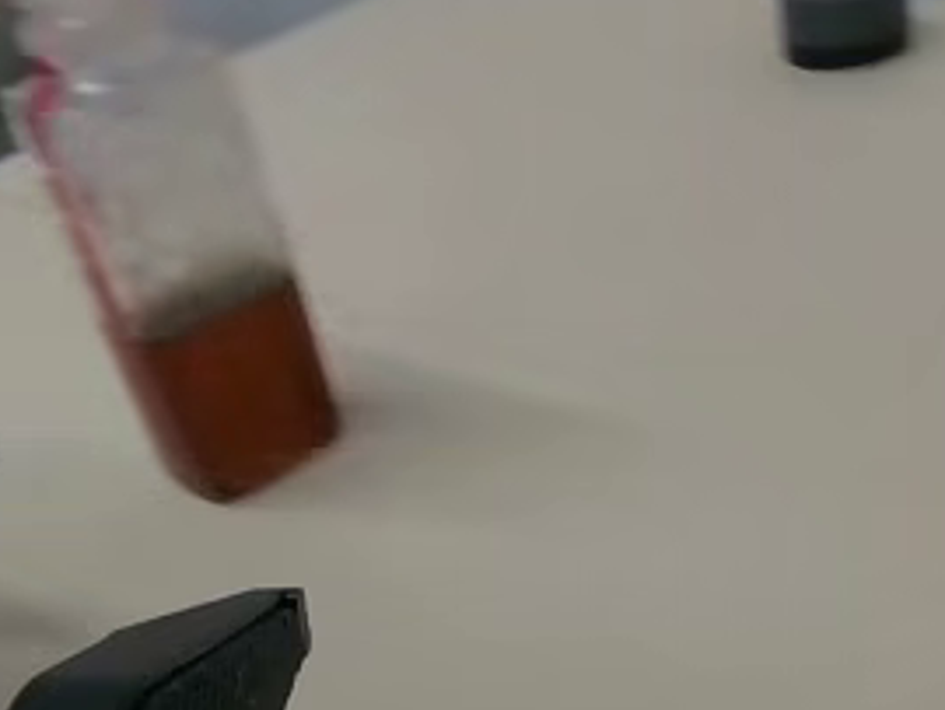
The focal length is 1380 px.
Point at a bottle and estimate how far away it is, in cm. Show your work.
Pixel: (138, 134)
Edge pixels: (78, 254), (263, 189)
Apparent size = sqrt((263 - 78)^2 + (254 - 189)^2) = 196 px
Real size ≈ 5.4 cm
Depth = focal length * real size / apparent size = 1380 * 5.4 / 196 = 38.0 cm
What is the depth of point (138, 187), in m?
0.37
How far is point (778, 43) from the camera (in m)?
0.68
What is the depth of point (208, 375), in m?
0.40
